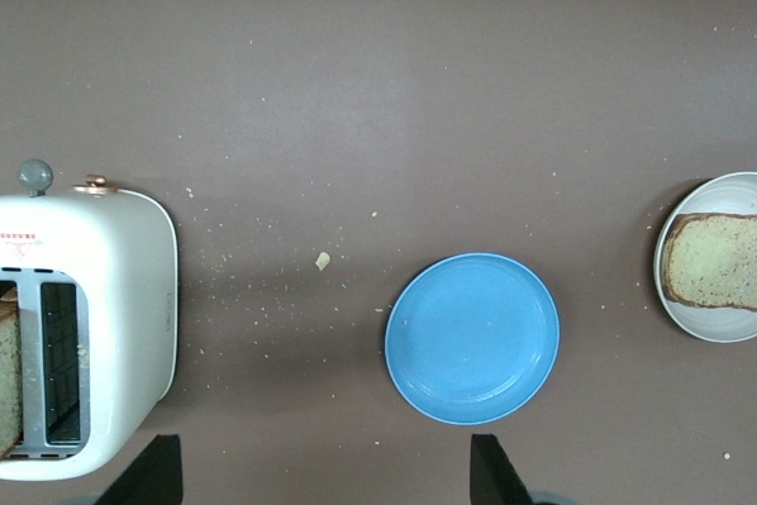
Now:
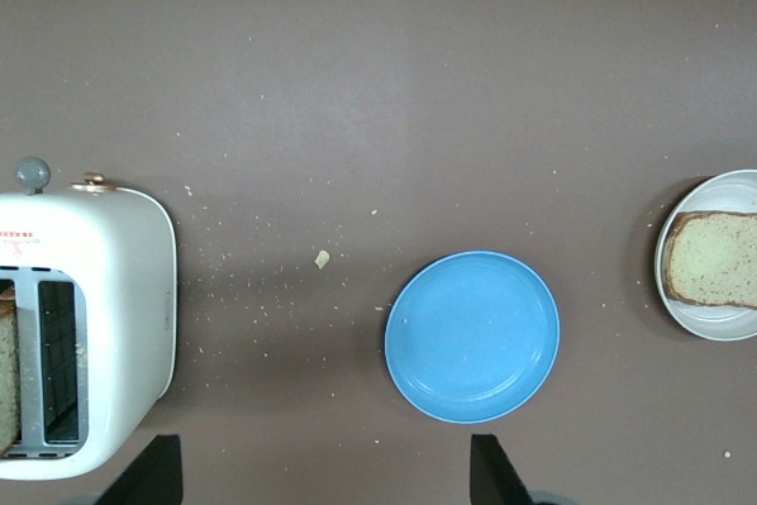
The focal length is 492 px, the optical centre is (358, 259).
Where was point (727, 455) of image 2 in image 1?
[726, 456]
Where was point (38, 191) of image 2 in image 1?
[41, 193]
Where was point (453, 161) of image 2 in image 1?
[453, 163]
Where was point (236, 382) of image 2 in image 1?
[236, 384]
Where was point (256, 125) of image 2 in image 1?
[257, 128]
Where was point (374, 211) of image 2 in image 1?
[374, 213]
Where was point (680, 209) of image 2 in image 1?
[679, 211]
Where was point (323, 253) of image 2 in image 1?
[323, 255]
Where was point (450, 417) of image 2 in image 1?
[450, 418]
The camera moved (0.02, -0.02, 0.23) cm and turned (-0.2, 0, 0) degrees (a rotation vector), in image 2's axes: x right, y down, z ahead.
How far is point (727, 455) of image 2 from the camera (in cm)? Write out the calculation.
Same point in image 1: (726, 456)
Lens distortion: small
Without the rotation = (726, 456) rotated by (0.2, 0, 0) degrees = (725, 454)
Disparity in x = 725 - 727 = -2 px, too small to triangulate
Depth ≈ 62.3 cm
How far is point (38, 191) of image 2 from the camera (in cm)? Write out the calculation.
Same point in image 1: (41, 193)
Lens distortion: small
Without the rotation = (41, 193) rotated by (0.2, 0, 0) degrees = (41, 191)
Disparity in x = 41 - 38 = 3 px, too small to triangulate
Depth ≈ 36.2 cm
